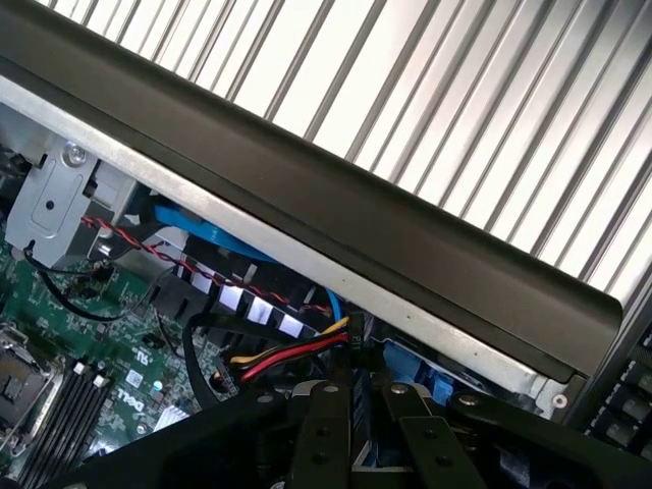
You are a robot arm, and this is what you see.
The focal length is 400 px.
From where the picture was taken, the spot at pixel (617, 433) is about 26.2 centimeters away.
From the viewpoint of this photo, the spot at pixel (552, 103) is 31.3 centimeters away.
The depth of the spot at pixel (179, 53) is 35.5 centimeters.
